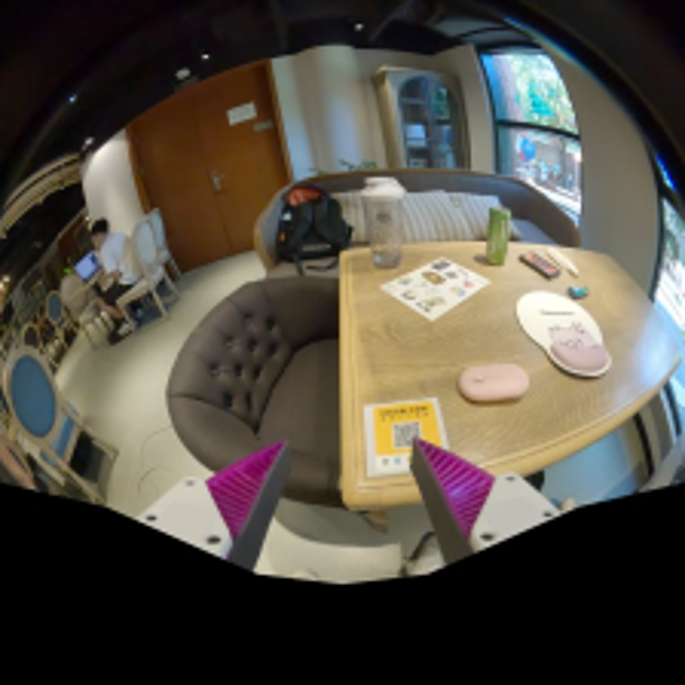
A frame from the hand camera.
**Tell me the distance between pixel (178, 499) and pixel (307, 139). (Unit: inches) Roughly is fine. Reply in plain English.**
Roughly 125 in in a straight line.

**What's the distance to pixel (365, 558) from the camera position, in inches? Roughly is fine. Reply in plain English.**
About 26 in from the camera.

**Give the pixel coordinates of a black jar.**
I'd need a view that shows the black jar, and this one doesn't.

**I need to know which is nearer the camera, pixel (396, 126) or the tabletop at (460, 344). Reply in plain English.**
Closer: the tabletop at (460, 344)

